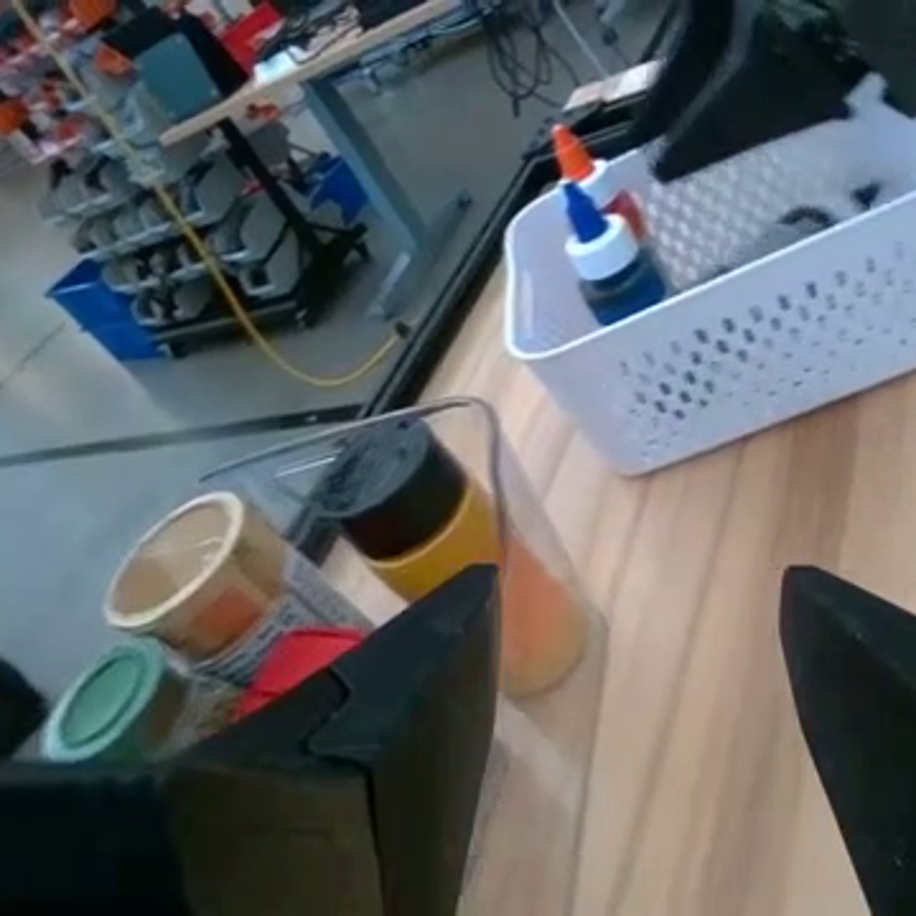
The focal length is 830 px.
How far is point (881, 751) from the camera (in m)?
0.079
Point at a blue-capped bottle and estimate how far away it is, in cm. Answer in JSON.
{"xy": [624, 283], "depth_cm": 34.3}
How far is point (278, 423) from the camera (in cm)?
253.5
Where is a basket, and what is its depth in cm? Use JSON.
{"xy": [782, 334], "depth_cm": 32.4}
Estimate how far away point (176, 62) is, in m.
2.272
